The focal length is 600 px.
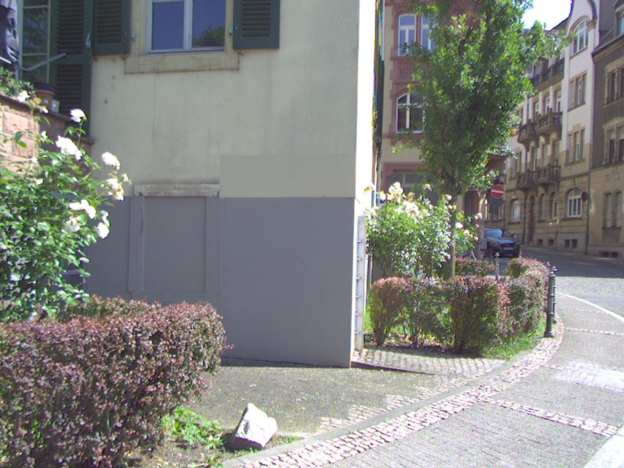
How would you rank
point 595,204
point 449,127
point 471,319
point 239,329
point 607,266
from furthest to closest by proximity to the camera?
point 595,204, point 607,266, point 449,127, point 471,319, point 239,329

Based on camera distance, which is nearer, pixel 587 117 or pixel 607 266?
pixel 607 266

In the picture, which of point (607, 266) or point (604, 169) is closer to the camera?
point (607, 266)

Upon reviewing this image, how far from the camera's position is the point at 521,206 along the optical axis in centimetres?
4968

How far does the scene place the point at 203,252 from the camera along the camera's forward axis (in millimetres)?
6466

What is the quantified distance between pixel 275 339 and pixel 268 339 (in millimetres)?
80

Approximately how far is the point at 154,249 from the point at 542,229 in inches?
1677

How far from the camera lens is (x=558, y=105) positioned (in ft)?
143

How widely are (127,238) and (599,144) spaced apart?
1441 inches

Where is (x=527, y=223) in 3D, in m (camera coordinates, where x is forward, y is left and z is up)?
(47.83, -16.12, 0.74)

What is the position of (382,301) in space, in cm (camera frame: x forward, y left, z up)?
(735, -82, -78)

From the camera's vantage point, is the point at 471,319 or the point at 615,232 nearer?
the point at 471,319

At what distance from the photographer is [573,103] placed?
41.3 m

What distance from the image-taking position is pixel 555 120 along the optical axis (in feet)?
138

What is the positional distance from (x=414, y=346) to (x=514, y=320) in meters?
1.30

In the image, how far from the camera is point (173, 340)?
6481 mm

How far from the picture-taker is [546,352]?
7.52 metres

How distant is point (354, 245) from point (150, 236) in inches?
88.4

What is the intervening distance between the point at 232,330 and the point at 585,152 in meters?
37.9

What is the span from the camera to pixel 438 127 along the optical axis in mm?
12652

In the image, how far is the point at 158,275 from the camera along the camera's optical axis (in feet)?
21.4

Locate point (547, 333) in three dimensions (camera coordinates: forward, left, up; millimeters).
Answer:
(8966, -3324, -1373)

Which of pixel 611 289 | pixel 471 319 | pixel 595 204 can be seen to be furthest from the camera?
pixel 595 204
